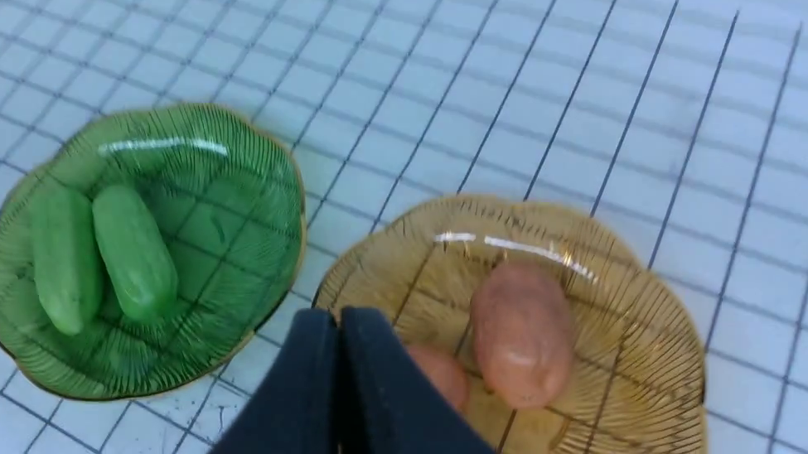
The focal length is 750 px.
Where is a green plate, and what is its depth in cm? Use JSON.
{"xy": [215, 175], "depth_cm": 62.1}
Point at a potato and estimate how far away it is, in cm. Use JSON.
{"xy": [520, 310], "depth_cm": 45.8}
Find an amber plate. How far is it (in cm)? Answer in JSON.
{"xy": [409, 272], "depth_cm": 54.5}
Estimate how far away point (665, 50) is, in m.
0.620
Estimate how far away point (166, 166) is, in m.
0.634
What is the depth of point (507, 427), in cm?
48.2
